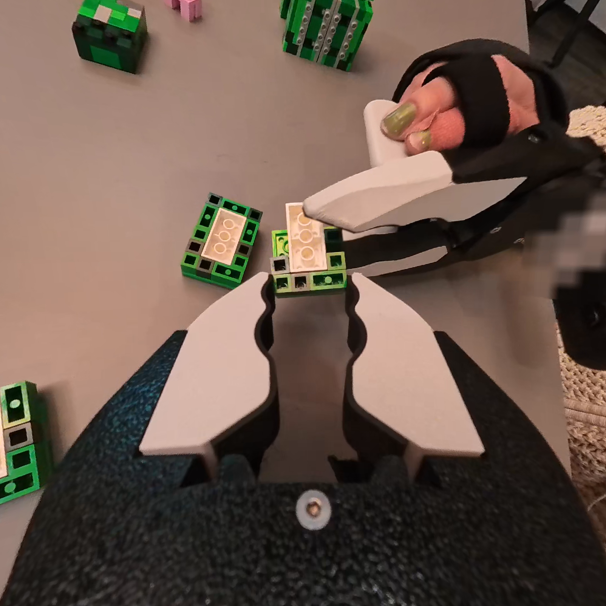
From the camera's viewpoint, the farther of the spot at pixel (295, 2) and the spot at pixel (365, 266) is the spot at pixel (295, 2).
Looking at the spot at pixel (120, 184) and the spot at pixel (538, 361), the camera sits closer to the spot at pixel (120, 184).
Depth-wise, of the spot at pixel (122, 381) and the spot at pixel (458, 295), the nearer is the spot at pixel (122, 381).
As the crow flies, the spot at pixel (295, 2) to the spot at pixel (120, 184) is 20 cm.
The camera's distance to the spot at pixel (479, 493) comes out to 6 cm.
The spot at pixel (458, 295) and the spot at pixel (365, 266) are 12 cm apart.
